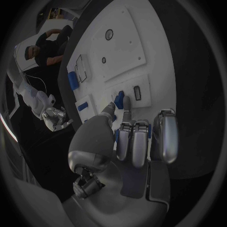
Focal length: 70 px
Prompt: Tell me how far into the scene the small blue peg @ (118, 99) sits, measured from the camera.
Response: Roughly 0.127 meters from the viewpoint.

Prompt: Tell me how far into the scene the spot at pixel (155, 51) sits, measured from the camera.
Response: Roughly 0.079 meters from the viewpoint.

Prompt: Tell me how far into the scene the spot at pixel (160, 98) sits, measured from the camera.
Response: Roughly 0.105 meters from the viewpoint.

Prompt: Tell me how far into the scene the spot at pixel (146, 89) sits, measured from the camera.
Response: Roughly 0.108 meters from the viewpoint.

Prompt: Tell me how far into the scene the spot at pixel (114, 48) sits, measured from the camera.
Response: Roughly 0.109 meters from the viewpoint.

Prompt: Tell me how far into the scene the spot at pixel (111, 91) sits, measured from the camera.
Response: Roughly 0.154 meters from the viewpoint.

